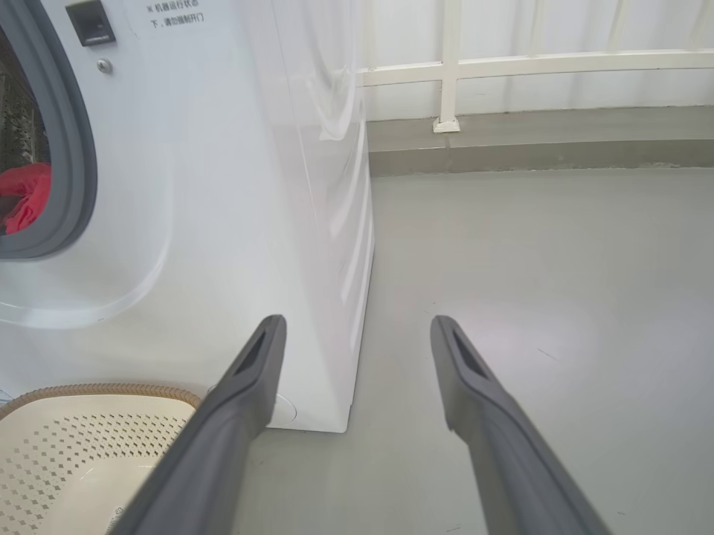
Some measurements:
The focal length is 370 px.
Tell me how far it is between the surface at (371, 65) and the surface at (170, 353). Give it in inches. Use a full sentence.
The vector from the surface at (371, 65) to the surface at (170, 353) has a length of 40.5 inches.
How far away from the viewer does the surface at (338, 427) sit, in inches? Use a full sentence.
The camera sees the surface at (338, 427) at a depth of 18.1 inches.
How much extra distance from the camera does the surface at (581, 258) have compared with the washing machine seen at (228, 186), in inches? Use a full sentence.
The extra depth of the surface at (581, 258) over the washing machine seen at (228, 186) is 19.9 inches.
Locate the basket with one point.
(41, 446)
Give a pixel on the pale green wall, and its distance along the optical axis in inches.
This image doesn't seem to have a pale green wall in it.
